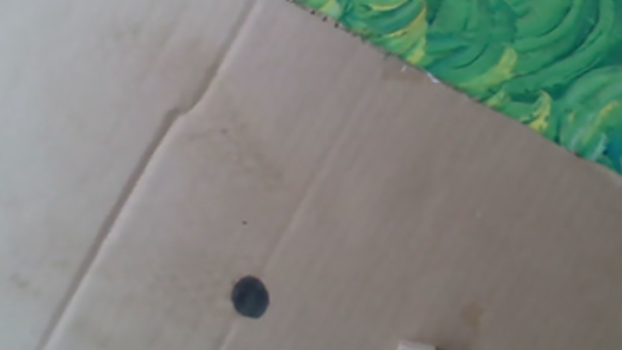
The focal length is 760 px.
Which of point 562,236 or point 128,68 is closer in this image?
point 562,236

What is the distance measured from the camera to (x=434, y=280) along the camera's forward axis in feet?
1.346

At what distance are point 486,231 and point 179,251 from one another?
0.560 ft

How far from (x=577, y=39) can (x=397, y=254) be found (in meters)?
0.154

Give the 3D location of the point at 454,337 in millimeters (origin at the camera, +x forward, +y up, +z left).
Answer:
(408, -88, -78)

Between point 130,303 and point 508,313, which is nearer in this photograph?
point 508,313

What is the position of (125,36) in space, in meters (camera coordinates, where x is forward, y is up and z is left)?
(0.438, 0.078, 0.104)

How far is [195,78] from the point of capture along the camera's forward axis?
1.416 ft

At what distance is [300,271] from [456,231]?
0.089 metres

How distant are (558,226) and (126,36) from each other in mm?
262

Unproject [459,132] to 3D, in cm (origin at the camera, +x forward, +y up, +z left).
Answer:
(41.2, 2.4, -8.2)

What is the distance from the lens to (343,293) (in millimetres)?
416

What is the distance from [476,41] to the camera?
1.374ft

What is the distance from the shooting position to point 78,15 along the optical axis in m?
0.441

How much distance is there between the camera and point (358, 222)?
417 mm

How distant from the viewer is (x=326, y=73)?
1.388ft

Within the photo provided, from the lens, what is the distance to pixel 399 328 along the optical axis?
1.351 feet

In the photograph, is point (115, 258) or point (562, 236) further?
point (115, 258)

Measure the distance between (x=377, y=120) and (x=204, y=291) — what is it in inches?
5.33

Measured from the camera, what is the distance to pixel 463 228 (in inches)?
16.12

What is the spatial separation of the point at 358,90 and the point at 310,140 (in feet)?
0.128
